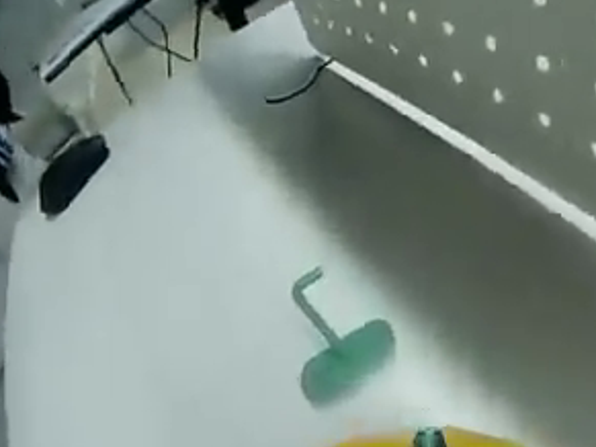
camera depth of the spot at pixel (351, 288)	20 centimetres
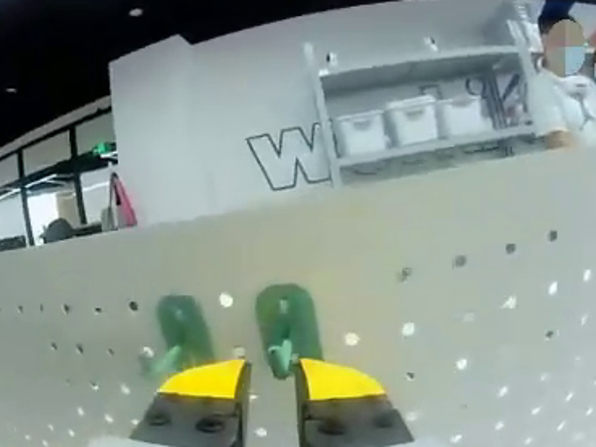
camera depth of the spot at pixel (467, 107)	185 centimetres
